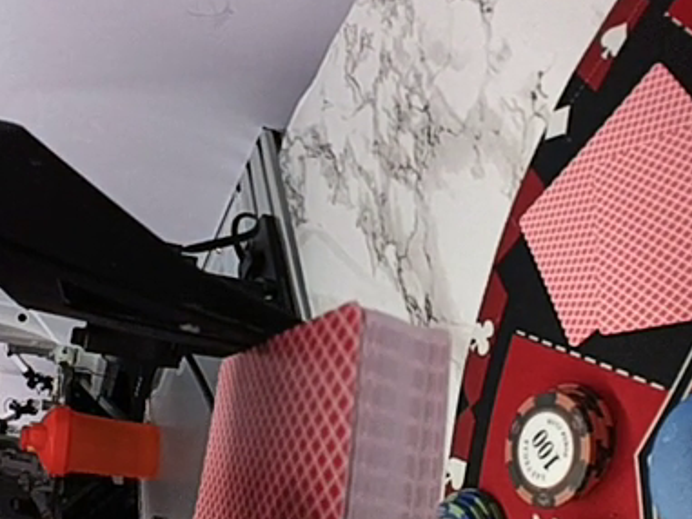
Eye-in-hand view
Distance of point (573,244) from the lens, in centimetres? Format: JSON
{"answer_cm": 22.3}
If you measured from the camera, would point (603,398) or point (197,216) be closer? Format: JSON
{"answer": "point (603,398)"}
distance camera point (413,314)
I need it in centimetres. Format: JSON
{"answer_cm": 31.5}
